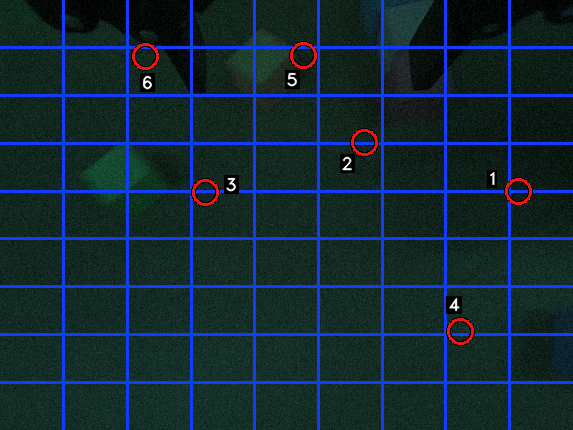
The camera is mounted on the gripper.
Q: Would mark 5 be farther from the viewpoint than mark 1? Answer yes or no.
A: Yes.
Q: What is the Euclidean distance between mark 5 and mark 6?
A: Somewhere around 24.8 centimetres.
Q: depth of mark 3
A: 45.5 centimetres or so.
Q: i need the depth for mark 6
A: I'd estimate 53.6 centimetres.
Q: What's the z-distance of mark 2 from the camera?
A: About 44.1 centimetres from the camera.
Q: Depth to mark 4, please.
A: It's roughly 36.6 centimetres from the lens.
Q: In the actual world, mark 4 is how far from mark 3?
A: roughly 34.0 centimetres
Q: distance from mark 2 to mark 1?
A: Somewhere around 18.5 centimetres.
